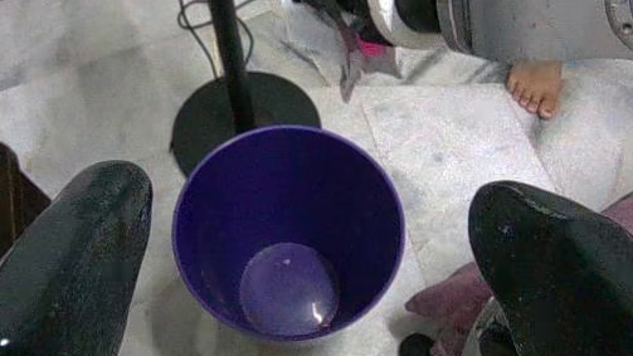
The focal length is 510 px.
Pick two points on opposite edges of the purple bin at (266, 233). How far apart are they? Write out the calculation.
True size ≈ 26.7 cm
Edge pixels: (173, 233), (404, 233)
Apparent size = 404 - 173 = 231 px
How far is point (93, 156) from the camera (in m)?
0.96
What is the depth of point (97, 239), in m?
0.07
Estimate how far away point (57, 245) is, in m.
0.07
